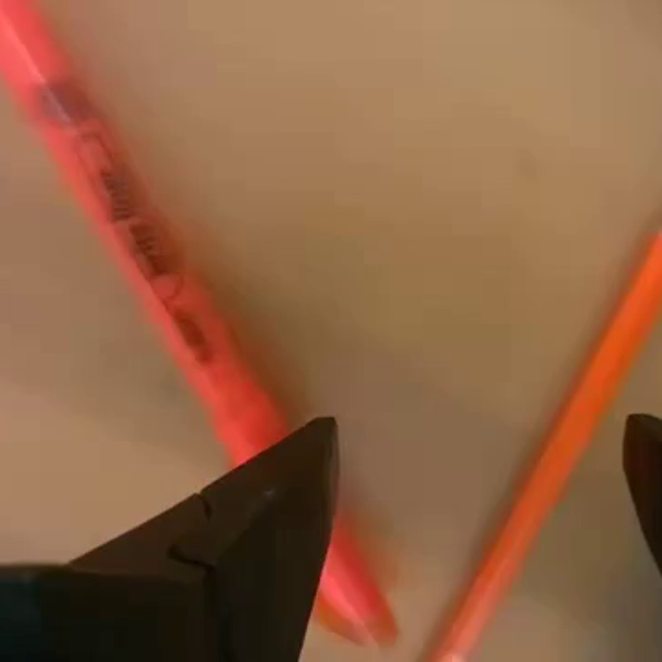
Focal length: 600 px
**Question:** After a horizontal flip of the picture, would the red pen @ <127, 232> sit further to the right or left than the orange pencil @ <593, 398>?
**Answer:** Right.

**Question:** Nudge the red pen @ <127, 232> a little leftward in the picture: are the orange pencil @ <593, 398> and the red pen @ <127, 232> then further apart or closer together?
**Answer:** Further apart.

